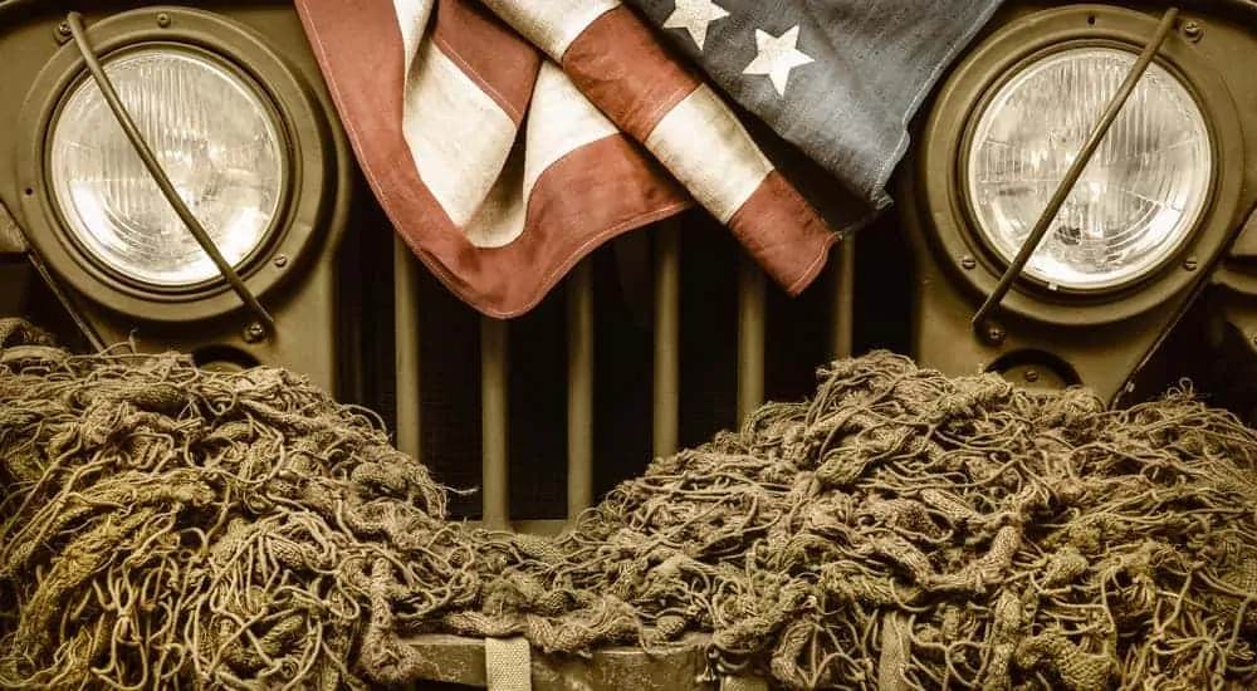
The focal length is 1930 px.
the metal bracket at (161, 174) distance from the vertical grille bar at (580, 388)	0.33 m
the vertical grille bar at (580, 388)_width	0.02 m
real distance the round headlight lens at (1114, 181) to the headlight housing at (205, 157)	0.63 m
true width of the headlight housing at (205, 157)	0.23 m
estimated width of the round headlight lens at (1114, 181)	0.17 m
